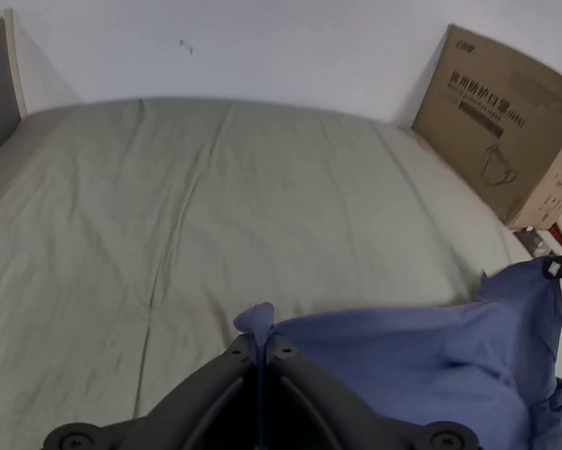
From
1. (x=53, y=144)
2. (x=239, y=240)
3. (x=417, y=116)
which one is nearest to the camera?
(x=239, y=240)

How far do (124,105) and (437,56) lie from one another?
115.4 centimetres

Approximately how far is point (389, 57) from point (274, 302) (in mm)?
945

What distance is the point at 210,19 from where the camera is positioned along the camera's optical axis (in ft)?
1.99

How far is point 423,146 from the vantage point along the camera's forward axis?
2.919ft

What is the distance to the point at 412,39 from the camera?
75.1cm

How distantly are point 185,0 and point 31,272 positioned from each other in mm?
771

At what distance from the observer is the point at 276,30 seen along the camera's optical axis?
2.209 ft

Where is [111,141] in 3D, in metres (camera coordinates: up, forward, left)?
(0.191, 0.500, 0.380)

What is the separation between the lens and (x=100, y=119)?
57.2 centimetres

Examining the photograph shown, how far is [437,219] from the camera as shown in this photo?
1.774ft

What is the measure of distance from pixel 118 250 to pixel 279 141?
1.463ft

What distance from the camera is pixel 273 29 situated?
0.67m

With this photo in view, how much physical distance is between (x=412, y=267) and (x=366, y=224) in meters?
0.11

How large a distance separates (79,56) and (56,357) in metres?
0.84

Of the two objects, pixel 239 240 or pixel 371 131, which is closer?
pixel 239 240

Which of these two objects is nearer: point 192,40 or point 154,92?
point 192,40

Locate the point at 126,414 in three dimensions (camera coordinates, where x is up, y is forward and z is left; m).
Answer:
(-0.185, 0.184, 0.145)

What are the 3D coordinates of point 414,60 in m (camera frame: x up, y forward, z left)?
(0.624, 0.817, -0.524)

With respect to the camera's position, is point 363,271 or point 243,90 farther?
point 243,90

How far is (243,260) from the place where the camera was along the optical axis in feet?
1.15

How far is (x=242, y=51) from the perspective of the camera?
701 mm

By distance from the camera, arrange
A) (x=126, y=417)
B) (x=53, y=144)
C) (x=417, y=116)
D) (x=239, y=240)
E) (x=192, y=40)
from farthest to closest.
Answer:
(x=417, y=116)
(x=192, y=40)
(x=53, y=144)
(x=239, y=240)
(x=126, y=417)
